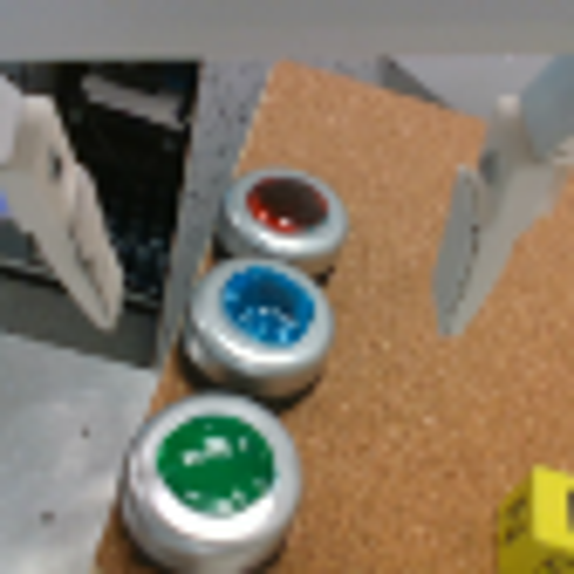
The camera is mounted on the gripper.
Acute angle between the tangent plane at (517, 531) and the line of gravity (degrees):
0°
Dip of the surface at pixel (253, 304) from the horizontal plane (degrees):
12°
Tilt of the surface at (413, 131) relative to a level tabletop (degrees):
0°
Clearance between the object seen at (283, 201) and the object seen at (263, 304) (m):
0.035 meters
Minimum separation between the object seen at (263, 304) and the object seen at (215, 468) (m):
0.040 meters
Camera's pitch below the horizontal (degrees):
46°
